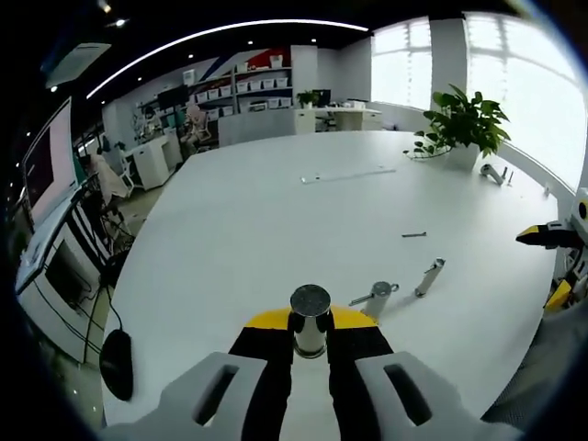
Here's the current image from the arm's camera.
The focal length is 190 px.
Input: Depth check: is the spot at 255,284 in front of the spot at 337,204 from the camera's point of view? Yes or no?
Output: yes
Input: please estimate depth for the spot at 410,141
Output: 35.2 inches from the camera.
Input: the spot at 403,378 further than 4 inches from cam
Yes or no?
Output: no
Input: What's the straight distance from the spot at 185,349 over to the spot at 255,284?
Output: It comes to 5.3 inches.
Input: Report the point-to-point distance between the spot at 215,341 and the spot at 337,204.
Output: Roughly 13.0 inches.
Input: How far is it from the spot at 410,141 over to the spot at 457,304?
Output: About 38.4 inches.
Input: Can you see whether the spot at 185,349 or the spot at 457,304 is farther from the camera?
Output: I'd go with the spot at 457,304.
